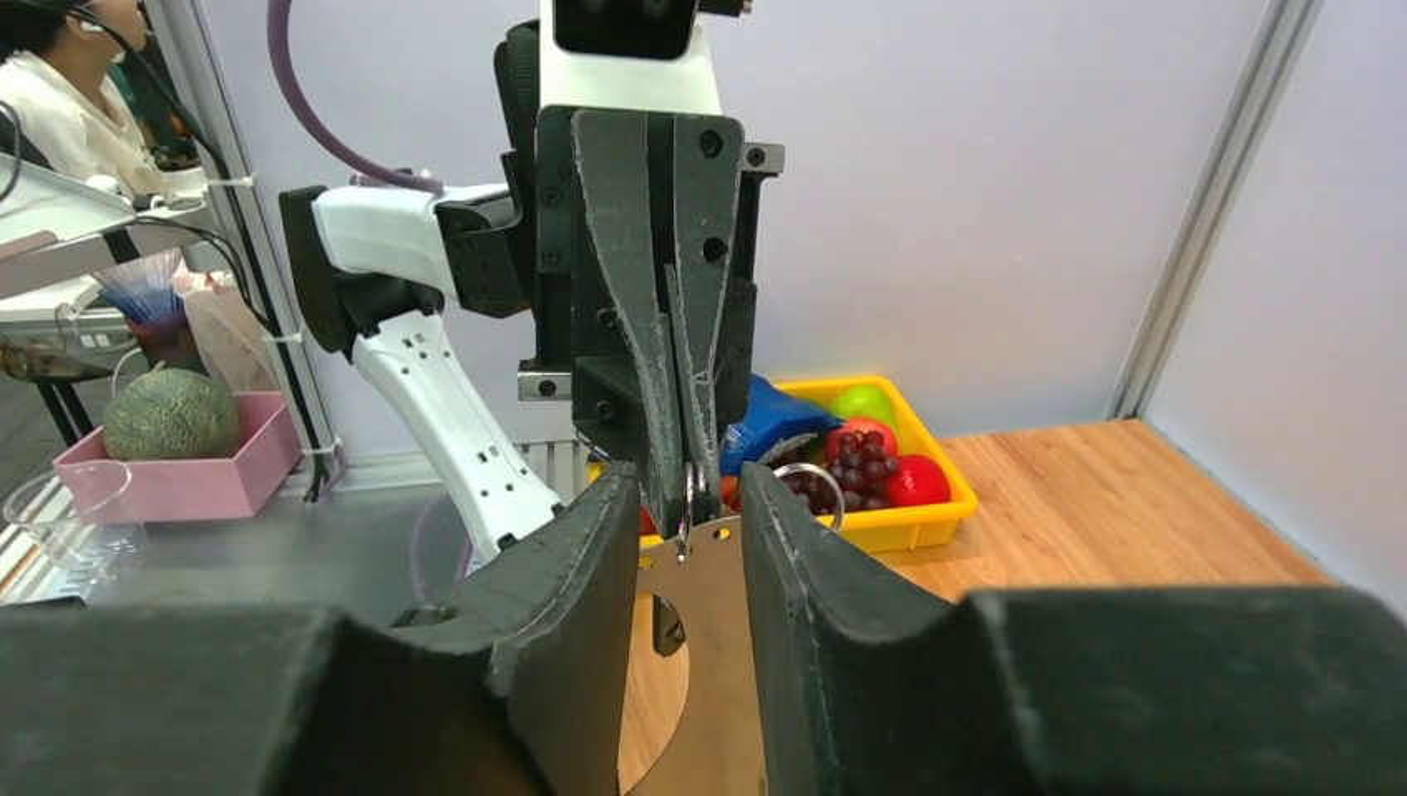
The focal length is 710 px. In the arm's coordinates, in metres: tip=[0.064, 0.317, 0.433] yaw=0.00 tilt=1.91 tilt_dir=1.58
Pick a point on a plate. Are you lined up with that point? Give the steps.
Plate: pixel (722, 664)
Where the gripper would land, going straight down: (668, 550)
Offset right in the picture ≈ 0.013 m
Offset up in the picture ≈ -0.011 m
Picture right, in the arm's axes = (cos(yaw), sin(yaw)) = (cos(0.00), sin(0.00)) = (1.000, 0.000)
Picture up, in the arm's axes = (-sin(yaw), cos(yaw)) = (0.000, 1.000)
Move = offset right × picture right + offset up × picture up = 0.013 × (1.000, 0.000) + (-0.011) × (0.000, 1.000) = (0.013, -0.011) m
Goal = tip + move = (0.064, 0.317) + (0.013, -0.011) = (0.077, 0.306) m
Length of the move = √(0.013² + (-0.011)²) = 0.017 m
Lined up (within 0.02 m)? 0.017 < 0.02, so yes
